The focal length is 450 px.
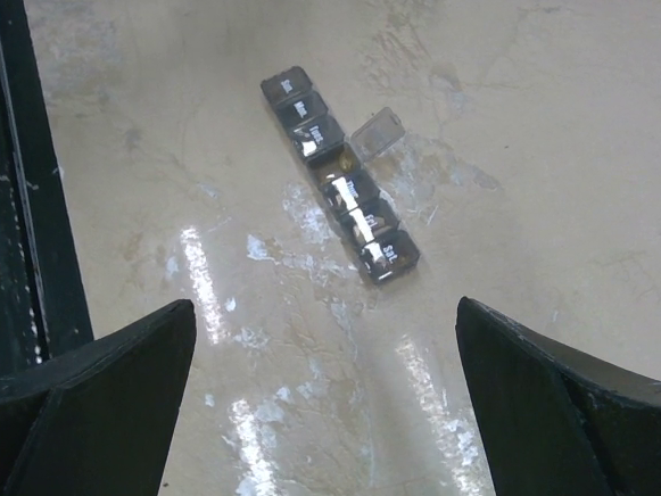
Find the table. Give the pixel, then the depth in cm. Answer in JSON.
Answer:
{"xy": [325, 317], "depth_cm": 32.9}

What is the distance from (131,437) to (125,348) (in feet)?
0.07

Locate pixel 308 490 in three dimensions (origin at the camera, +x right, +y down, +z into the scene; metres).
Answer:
(-0.014, 0.160, 0.291)

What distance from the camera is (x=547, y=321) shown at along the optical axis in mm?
316

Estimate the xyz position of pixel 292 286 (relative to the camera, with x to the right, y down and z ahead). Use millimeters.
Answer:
(-28, 29, 339)

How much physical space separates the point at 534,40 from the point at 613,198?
161mm

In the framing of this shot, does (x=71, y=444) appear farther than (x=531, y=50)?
No

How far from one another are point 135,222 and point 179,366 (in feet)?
0.88

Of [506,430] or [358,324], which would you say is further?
[358,324]

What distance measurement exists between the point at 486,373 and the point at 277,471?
22.5 centimetres

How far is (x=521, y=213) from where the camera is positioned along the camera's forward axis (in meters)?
0.34

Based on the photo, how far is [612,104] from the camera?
0.37m

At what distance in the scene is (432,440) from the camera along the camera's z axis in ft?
0.97

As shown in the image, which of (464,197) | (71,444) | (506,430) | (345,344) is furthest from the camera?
(464,197)

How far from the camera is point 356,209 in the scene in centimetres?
33.2

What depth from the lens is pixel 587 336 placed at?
12.22 inches

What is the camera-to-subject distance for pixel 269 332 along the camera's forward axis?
1.078 feet

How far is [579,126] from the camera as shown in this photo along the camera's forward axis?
0.36 m
